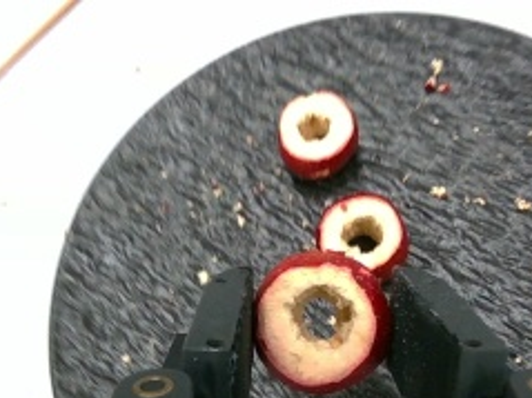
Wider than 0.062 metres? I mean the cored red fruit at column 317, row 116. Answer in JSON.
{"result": false}
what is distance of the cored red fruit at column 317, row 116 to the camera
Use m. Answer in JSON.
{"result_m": 0.170}
